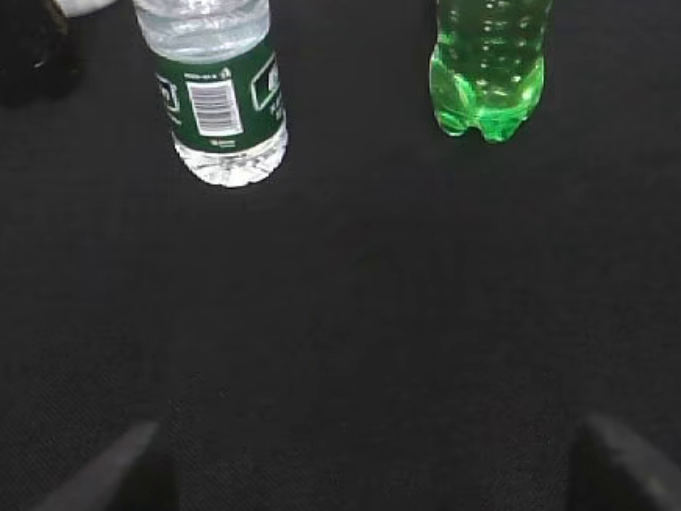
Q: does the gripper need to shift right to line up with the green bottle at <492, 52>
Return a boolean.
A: True
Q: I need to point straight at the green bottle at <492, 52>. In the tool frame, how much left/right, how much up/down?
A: 6.2 centimeters to the right, 3.7 centimeters up
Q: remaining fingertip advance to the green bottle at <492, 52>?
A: About 28.5 centimeters
